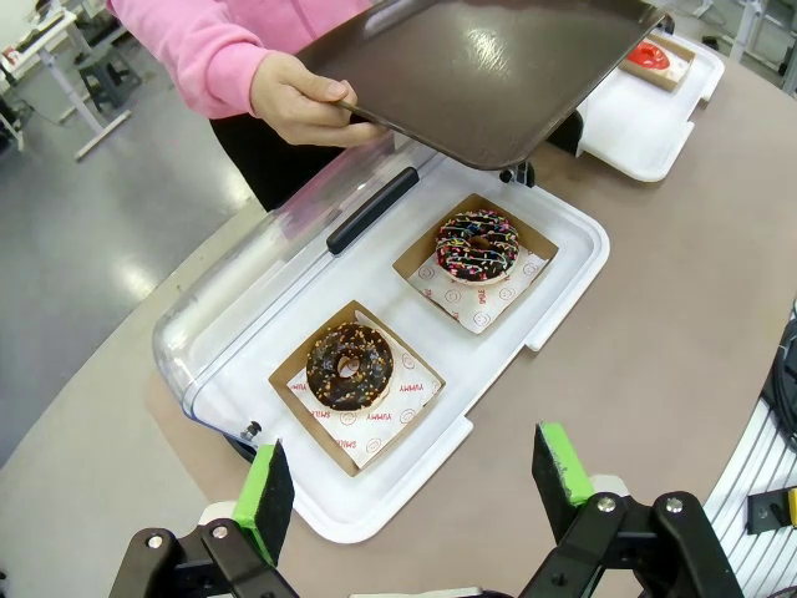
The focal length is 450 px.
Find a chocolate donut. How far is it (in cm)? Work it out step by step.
Pixel: (353, 341)
Edges: (349, 323), (349, 410)
Size in the image = 410 - 323 = 87 px
Real size ≈ 9.3 cm
Depth = focal length * real size / size in the image = 450 * 9.3 / 87 = 48.1 cm
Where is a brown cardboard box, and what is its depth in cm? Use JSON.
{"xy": [294, 364], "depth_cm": 47.5}
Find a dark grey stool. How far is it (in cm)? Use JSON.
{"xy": [108, 77], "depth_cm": 243.8}
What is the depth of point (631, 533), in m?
0.083
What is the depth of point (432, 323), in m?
0.488
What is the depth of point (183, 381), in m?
0.483
